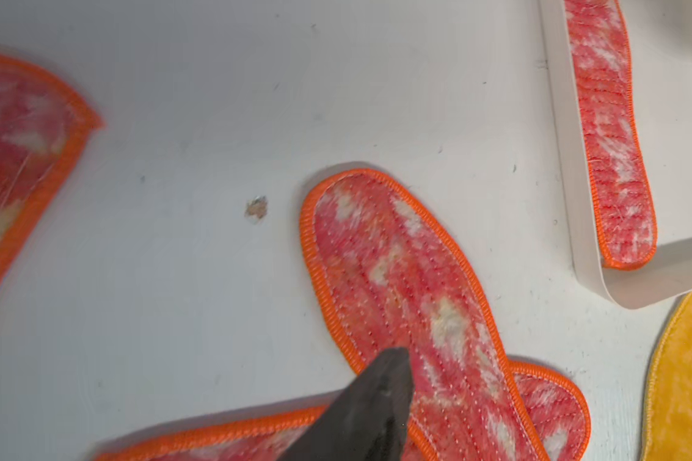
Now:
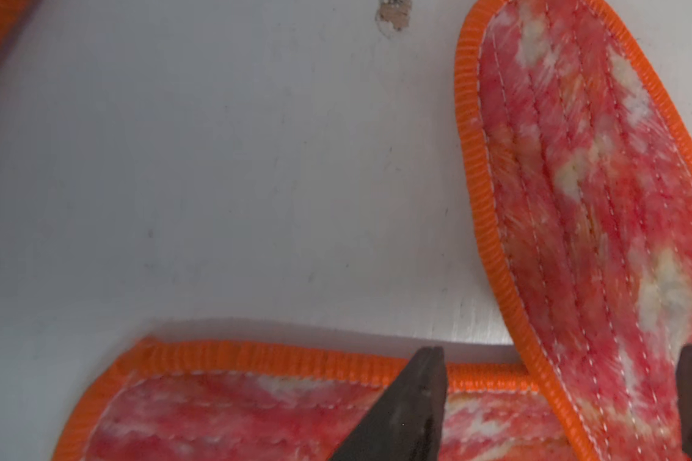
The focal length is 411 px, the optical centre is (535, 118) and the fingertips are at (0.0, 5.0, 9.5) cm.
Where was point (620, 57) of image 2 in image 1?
[399, 200]
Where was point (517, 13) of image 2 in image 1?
[333, 193]
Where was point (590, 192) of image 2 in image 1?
[392, 278]
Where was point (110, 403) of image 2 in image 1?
out of view
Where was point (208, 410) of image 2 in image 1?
out of view
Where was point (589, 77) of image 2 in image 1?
[382, 216]
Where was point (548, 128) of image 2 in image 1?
[361, 250]
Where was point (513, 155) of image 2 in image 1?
[341, 270]
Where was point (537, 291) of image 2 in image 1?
[368, 343]
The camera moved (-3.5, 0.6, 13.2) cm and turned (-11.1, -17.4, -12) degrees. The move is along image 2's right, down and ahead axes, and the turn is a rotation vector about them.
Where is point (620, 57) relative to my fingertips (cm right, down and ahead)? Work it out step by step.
Match in image 1: (399, 200)
Lens distortion: small
With the camera's turn undone = (399, 200) rotated by (11.1, 17.4, 12) degrees = (524, 102)
Shift in x = 524 - 620 = -96 px
Pixels from centre = 524 - 535 = -11 px
Depth = (focal length * move right - pixels from centre * move ahead) / shift = (411 * (-3.5) - (-11) * 13.2) / (-96) = (-1438.5 - (-145.2)) / (-96) = -1293.3 / (-96) = 13.5 cm
Right of the camera = (x - centre x) * depth / focal length = (620 - 535) * 13.5 / 411 = 2.8 cm
Down from the camera = (y - centre y) * depth / focal length = (57 - 118) * 13.5 / 411 = -2.0 cm
From the fingertips = (right, down, depth) - fingertips = (2.8, -2.0, 13.5) - (0.0, 5.0, 9.5) = (2.8, -7.0, 4.0) cm
Would the fingertips close on that exact spot? no
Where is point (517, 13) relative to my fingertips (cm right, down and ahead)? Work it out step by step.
Match in image 1: (333, 193)
Lens distortion: small, but non-square pixels can throw off triangulation
Depth ≈ 12.8 cm
Right of the camera ≈ -0.6 cm
Down from the camera ≈ -3.1 cm
From the fingertips = (right, down, depth) - fingertips = (-0.6, -3.1, 12.8) - (0.0, 5.0, 9.5) = (-0.6, -8.1, 3.3) cm
Would the fingertips close on that exact spot? no
